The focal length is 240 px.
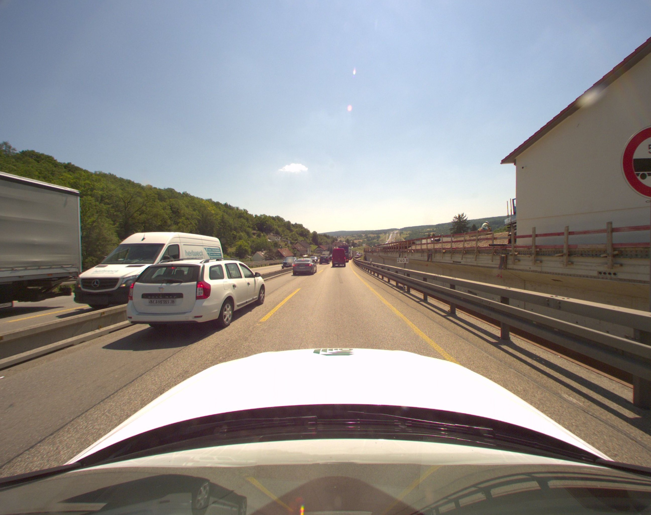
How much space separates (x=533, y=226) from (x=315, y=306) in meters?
12.1

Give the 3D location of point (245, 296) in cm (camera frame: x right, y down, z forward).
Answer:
(-230, 107, 659)

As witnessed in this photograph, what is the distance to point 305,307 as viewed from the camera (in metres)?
7.47

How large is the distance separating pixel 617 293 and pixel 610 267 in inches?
73.7

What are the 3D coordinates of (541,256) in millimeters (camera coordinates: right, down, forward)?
(9723, 4, 11192)

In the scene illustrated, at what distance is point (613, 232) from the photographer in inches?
348

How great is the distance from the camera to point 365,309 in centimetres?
708

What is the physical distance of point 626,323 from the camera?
29.6ft

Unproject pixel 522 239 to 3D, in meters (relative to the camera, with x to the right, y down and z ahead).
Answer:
(10.23, -0.86, 12.97)

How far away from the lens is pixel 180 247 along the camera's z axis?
924 cm

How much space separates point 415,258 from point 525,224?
15.6 meters

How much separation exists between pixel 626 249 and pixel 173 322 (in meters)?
13.1

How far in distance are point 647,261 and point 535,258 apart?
154 inches

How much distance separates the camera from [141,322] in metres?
4.10

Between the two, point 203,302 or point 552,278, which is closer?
point 203,302

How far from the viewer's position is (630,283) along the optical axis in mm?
8014

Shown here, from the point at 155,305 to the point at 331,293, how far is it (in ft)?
21.9

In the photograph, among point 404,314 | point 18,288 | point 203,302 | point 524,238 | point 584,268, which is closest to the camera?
point 203,302

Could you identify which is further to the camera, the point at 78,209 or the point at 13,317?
the point at 78,209

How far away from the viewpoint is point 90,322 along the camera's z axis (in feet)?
15.8

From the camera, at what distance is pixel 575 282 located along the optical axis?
1022 centimetres

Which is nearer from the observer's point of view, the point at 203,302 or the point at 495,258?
the point at 203,302

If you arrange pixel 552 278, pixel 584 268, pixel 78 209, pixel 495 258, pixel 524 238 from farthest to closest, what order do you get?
pixel 495 258, pixel 524 238, pixel 552 278, pixel 584 268, pixel 78 209
